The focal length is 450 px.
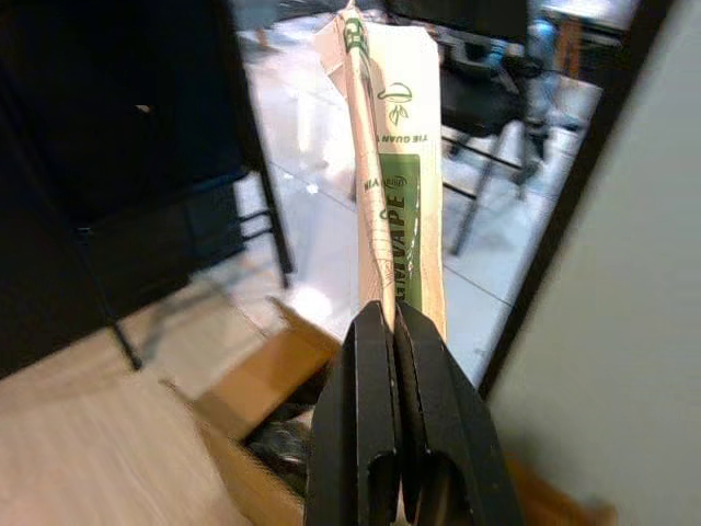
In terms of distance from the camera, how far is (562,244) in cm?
36.3

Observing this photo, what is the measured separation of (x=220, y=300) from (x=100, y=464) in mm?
410

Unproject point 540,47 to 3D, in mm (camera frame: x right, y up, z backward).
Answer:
(418, 467, -981)

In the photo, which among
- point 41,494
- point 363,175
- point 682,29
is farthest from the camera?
point 41,494

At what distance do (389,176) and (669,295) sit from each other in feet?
0.95

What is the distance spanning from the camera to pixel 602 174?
1.020 feet

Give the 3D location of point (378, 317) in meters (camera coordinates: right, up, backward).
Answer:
(0.006, -0.011, -0.091)

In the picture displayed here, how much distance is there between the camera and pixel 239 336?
3.320ft

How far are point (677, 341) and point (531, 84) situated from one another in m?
0.84

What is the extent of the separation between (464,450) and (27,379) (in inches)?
44.36

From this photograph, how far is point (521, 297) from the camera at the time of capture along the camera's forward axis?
420 millimetres

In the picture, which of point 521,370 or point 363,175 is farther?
point 521,370

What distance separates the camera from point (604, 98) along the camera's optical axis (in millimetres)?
284

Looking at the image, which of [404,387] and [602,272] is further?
[602,272]

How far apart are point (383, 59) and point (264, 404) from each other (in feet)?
1.64

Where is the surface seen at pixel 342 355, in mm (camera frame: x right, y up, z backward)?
(-1, -17, -83)

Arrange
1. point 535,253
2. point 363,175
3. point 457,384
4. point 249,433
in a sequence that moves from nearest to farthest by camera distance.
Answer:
point 457,384, point 363,175, point 535,253, point 249,433

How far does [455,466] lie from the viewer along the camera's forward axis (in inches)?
2.52

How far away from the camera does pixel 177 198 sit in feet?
2.87

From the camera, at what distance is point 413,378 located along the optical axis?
7.6cm

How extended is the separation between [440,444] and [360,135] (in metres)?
0.07

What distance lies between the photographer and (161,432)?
856mm
